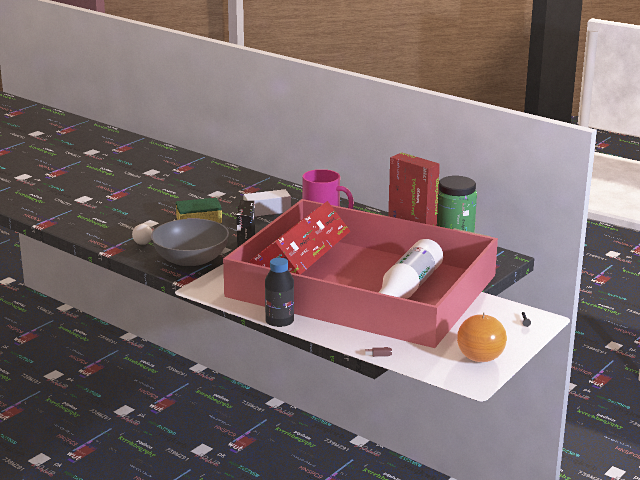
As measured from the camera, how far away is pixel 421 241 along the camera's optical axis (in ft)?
7.248

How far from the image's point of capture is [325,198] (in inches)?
94.09

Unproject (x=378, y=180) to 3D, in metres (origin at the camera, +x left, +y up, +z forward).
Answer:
(-0.131, 0.133, 2.702)

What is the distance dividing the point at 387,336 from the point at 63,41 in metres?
1.622

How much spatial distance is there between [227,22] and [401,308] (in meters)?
2.980

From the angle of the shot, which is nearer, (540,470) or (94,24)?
(540,470)

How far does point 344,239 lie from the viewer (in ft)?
7.664

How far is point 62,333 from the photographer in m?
3.480

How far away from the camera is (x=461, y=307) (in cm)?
207.0

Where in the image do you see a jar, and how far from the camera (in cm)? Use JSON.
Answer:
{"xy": [457, 203], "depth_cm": 227.2}

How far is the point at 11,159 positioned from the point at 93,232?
1.545ft

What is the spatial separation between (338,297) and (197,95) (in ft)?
3.632

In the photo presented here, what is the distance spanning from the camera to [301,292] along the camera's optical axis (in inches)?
81.07

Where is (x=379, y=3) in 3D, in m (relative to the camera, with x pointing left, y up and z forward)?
(-0.239, 0.949, 4.848)

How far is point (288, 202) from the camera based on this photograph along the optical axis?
97.29 inches

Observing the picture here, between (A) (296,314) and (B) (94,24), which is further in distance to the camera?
(B) (94,24)

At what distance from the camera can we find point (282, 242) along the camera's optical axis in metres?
2.114

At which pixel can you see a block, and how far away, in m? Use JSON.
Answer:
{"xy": [269, 202], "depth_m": 2.458}

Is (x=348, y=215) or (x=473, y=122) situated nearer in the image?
(x=348, y=215)
